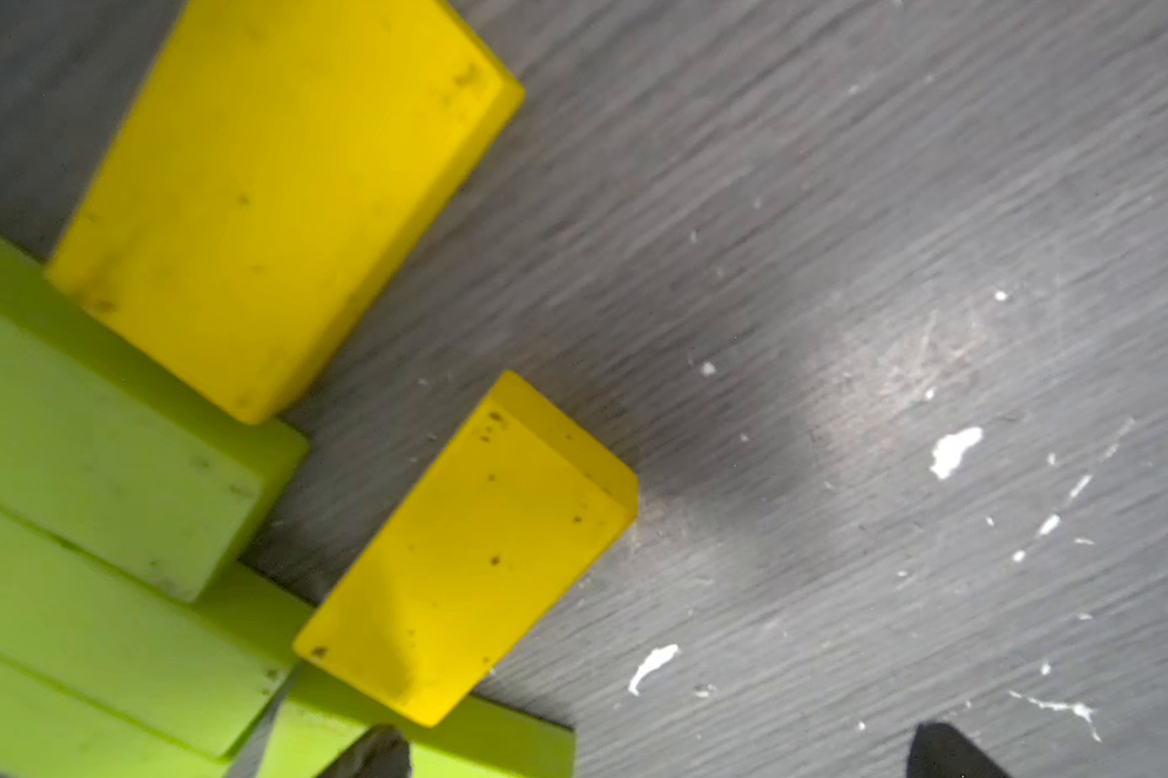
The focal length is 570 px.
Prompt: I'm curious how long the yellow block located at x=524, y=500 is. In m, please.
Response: About 0.061 m

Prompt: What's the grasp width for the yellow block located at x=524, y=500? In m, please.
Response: About 0.029 m

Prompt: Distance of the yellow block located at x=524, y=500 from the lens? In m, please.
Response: About 0.089 m

